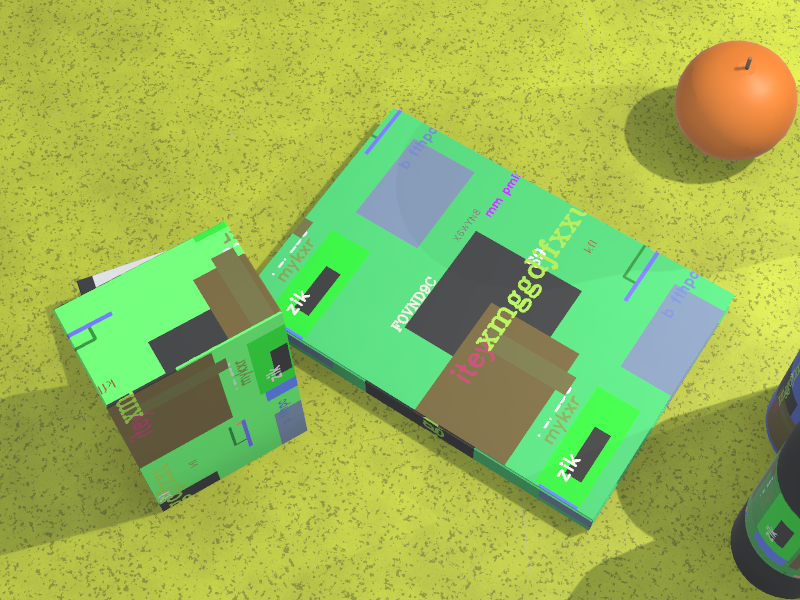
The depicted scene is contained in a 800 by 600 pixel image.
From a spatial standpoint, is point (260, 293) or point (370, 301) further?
point (370, 301)

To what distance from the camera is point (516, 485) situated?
2.589 ft

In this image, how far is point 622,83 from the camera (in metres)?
0.91

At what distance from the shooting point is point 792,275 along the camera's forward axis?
2.778 feet

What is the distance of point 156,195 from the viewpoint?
88.0 cm

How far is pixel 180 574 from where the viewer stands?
770 mm

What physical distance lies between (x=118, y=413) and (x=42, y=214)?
0.852 feet

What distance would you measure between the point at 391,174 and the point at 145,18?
217mm

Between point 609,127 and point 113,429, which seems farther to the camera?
point 609,127

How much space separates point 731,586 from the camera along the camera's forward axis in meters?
0.76

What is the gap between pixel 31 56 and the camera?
93.0cm

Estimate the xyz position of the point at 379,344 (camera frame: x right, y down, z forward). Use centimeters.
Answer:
(-1.2, 2.6, 81.2)

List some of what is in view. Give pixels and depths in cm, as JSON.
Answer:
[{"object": "book", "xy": [492, 313], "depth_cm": 81.9}]

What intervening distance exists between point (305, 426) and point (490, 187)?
0.622 ft

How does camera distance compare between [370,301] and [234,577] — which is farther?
[370,301]

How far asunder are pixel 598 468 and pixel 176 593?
244mm

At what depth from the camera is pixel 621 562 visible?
0.77m

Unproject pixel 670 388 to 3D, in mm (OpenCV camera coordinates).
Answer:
(155, 51, 796)
